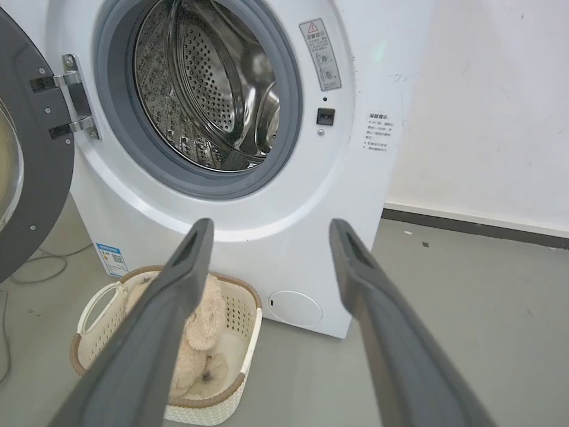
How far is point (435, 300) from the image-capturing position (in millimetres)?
749

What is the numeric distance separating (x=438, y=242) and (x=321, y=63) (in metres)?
0.78

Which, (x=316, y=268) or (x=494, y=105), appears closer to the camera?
(x=316, y=268)

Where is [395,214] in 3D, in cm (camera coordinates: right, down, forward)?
(36.4, 0.6, 98.2)

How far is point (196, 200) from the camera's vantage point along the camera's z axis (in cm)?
52.5

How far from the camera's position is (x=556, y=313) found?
0.73 m

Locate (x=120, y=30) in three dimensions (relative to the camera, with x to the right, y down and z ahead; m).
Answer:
(-0.238, -0.267, 0.395)

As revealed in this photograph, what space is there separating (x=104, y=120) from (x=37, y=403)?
546mm

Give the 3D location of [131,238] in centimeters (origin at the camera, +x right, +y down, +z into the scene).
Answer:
(-33.5, 5.6, 60.8)

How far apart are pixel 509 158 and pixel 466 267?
0.32 metres

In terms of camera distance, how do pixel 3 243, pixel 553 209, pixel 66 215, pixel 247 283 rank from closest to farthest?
1. pixel 3 243
2. pixel 247 283
3. pixel 553 209
4. pixel 66 215

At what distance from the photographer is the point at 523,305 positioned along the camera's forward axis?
745mm

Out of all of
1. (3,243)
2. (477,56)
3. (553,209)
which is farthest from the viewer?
(553,209)

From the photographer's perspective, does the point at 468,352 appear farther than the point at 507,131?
No

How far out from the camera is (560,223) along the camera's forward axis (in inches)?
34.09

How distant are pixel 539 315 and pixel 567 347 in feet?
0.28

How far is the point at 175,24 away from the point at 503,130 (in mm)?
876

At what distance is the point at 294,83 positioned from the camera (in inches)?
14.58

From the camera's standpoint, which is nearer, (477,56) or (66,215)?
(477,56)

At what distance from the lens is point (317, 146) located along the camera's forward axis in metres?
0.41

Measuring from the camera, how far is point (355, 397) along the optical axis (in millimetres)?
551

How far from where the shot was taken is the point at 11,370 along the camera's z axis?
53.7cm

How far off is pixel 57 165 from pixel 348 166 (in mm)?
466
